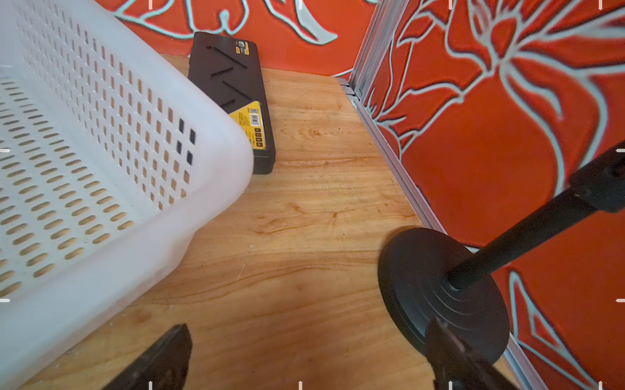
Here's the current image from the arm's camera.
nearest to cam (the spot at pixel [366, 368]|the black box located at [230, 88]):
the spot at pixel [366, 368]
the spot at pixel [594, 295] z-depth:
20.6 cm
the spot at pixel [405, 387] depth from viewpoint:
17.7 cm
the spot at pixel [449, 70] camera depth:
32.5 cm
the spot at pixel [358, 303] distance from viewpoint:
20.6 cm
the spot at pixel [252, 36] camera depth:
40.3 cm
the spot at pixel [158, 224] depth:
12.0 cm
